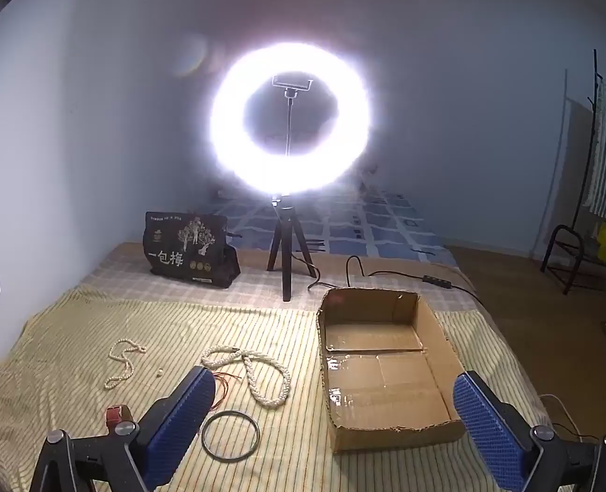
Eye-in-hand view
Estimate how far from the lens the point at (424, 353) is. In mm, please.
about 397 millimeters
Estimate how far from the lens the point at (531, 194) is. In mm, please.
about 1567 millimeters
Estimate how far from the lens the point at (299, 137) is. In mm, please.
about 499 millimeters
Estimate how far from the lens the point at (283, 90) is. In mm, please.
about 465 millimeters
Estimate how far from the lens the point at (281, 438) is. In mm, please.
about 275 millimeters
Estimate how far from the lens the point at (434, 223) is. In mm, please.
about 1809 millimeters
